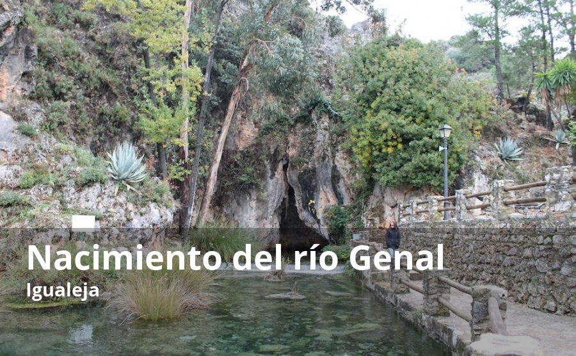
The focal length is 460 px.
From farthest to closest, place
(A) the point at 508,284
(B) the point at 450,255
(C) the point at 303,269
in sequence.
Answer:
(C) the point at 303,269, (B) the point at 450,255, (A) the point at 508,284

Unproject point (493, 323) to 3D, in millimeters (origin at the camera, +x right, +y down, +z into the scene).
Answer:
(2136, 1512, 4789)

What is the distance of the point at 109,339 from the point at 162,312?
1.15 m

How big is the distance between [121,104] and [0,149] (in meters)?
6.17

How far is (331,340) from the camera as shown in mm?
6910

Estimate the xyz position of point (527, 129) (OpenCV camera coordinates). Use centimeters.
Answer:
(1127, -228, 2175)

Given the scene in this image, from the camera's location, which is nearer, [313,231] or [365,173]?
[365,173]

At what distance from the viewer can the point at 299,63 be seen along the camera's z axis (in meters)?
17.6

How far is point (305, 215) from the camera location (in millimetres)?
22703

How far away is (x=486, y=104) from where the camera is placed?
2014 centimetres

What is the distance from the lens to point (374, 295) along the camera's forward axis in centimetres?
1120

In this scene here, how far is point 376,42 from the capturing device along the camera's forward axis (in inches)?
774

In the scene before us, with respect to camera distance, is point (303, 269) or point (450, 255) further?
point (303, 269)

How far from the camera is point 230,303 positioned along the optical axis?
954cm

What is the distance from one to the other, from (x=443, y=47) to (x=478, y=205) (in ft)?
126

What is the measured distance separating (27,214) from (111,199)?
2368mm

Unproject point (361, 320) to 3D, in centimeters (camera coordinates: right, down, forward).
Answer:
(132, 256, 830)

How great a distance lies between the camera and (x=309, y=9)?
19.2 m

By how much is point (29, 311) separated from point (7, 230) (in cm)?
303

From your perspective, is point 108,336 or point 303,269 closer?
point 108,336

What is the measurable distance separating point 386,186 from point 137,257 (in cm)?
1136

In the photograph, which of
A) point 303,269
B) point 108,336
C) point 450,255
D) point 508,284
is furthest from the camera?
point 303,269

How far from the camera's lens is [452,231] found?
11.7 m
